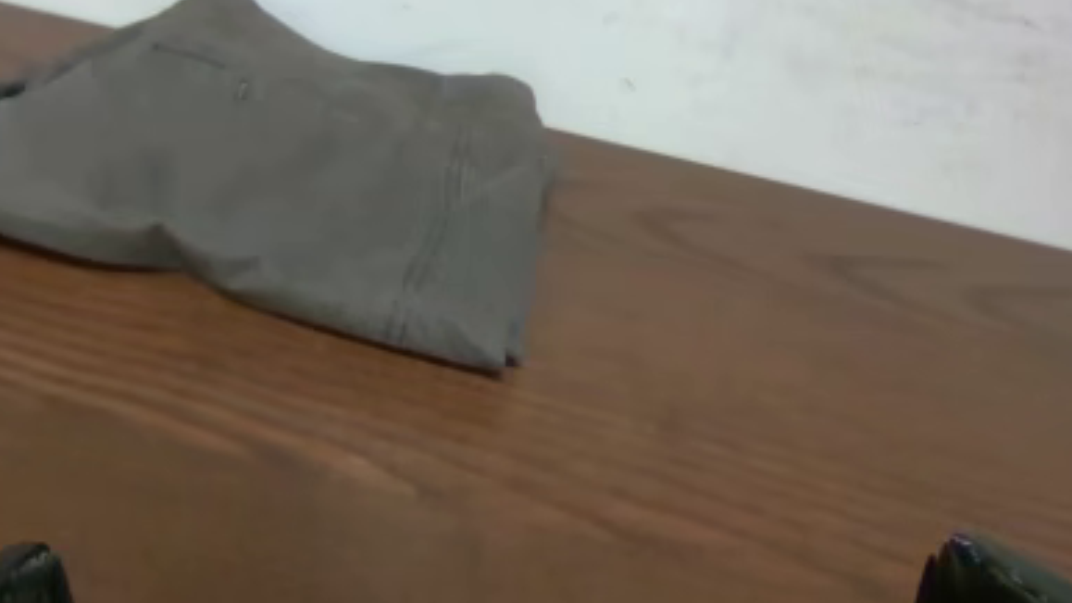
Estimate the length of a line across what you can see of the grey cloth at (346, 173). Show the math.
Physical size ≈ 25.7 cm
Opposite edges: (13, 81), (538, 227)
Size in pixels = sqrt((538 - 13)^2 + (227 - 81)^2) = 545 px
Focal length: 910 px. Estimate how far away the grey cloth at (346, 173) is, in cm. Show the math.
Distance = focal length * physical size / size in pixels = 910 * 25.7 / 545 = 42.9 cm
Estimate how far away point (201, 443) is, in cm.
32.1
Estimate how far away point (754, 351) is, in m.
0.438
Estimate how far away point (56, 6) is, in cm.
60.0
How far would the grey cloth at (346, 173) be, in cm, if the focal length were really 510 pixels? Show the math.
Distance = focal length * physical size / size in pixels = 510 * 25.7 / 545 = 24.0 cm
